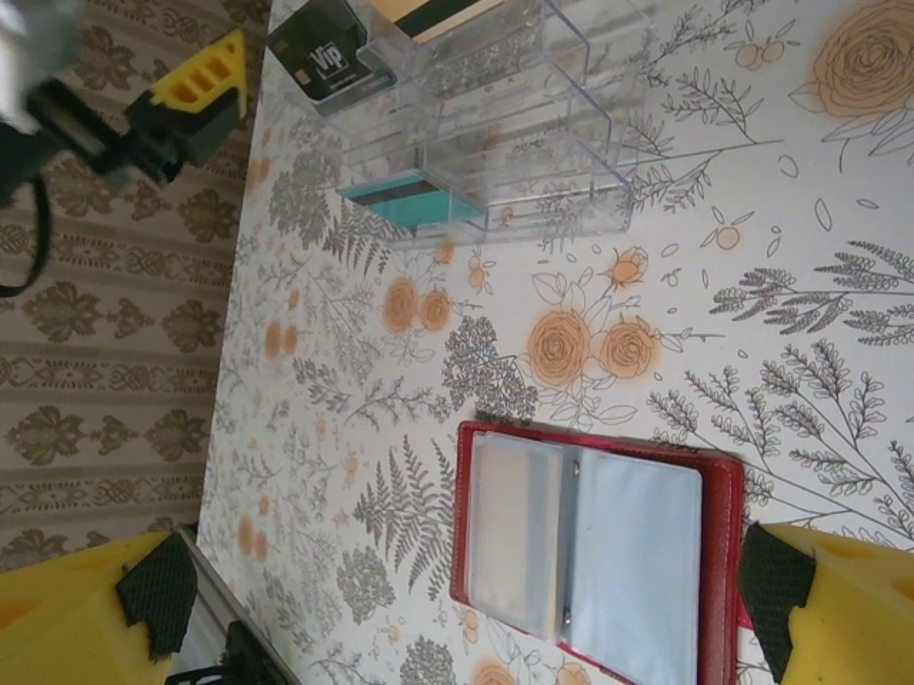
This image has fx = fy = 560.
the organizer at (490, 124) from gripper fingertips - 12.0 inches
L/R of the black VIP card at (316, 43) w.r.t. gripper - left
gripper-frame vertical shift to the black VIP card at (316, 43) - 3.6 inches up
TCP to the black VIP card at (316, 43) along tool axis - 11.4 inches
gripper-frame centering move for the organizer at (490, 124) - 0.8 inches right / 1.9 inches up
